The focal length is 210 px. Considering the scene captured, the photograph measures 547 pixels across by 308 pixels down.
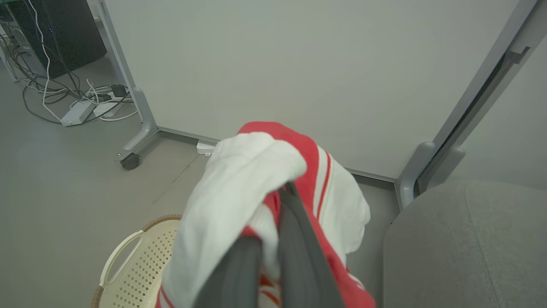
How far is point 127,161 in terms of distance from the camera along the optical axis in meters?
0.738

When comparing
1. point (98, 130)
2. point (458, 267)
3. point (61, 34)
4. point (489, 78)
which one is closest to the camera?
point (458, 267)

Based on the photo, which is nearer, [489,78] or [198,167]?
[489,78]

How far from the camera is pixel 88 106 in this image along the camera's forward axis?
1022 millimetres

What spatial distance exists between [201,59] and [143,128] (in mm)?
411

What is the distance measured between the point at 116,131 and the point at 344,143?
3.190 feet

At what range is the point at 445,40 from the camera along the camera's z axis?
1.321 feet

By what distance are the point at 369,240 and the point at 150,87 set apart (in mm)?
861

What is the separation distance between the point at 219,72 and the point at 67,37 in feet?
4.894

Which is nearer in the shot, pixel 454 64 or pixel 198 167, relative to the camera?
pixel 454 64

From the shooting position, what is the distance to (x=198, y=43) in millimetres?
562

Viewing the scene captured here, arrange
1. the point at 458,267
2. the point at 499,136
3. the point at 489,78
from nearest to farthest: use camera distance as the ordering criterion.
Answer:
the point at 458,267
the point at 489,78
the point at 499,136

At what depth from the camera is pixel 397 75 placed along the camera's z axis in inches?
18.62

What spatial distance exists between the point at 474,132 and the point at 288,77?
1.612 ft

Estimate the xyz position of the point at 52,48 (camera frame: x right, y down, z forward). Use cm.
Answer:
(-137.1, -65.6, 121.5)

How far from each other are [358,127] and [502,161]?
0.391m

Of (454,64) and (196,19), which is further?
(196,19)

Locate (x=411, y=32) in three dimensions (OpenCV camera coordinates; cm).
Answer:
(28.7, -24.7, 41.3)

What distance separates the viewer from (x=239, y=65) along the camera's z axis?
568 mm

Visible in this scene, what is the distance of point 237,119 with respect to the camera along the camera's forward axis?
69.3 centimetres

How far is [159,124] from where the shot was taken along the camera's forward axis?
0.828 m

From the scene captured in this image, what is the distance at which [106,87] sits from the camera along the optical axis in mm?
1154

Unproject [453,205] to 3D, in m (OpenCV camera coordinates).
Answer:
(0.282, 0.082, 0.312)
